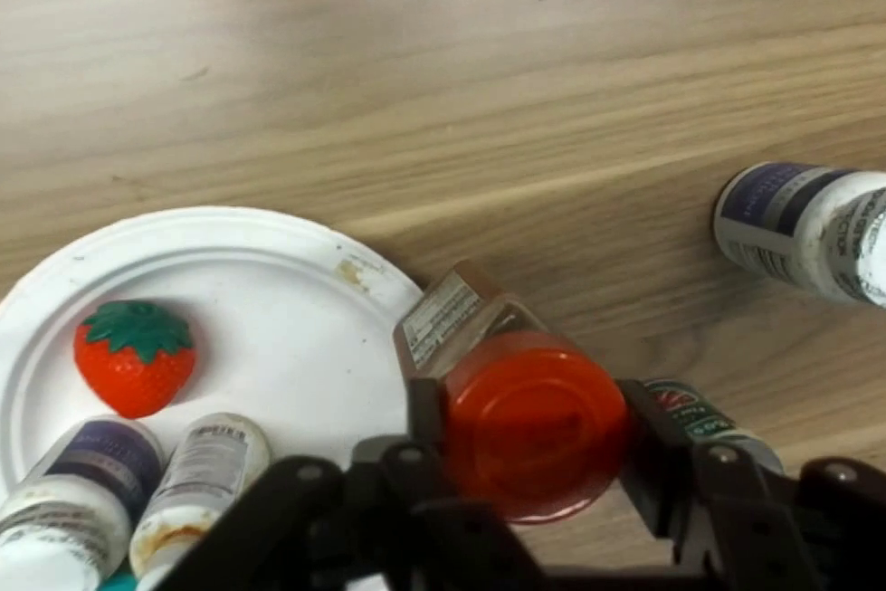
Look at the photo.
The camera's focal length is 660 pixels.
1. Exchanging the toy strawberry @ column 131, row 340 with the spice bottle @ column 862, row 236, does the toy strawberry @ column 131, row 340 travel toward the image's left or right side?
right
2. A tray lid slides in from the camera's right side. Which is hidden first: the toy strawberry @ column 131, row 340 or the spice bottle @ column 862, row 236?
the spice bottle
